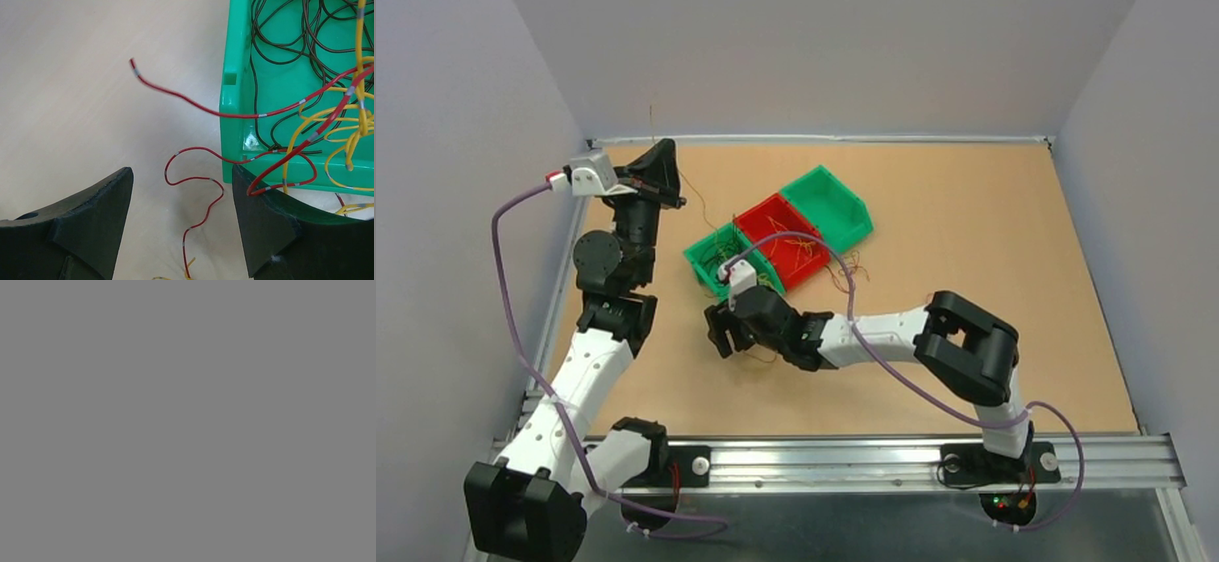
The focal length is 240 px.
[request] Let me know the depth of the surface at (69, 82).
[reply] Depth: 254 millimeters.
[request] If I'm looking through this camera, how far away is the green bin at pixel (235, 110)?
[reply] I'd estimate 129 millimeters.
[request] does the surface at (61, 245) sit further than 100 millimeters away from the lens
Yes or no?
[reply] no
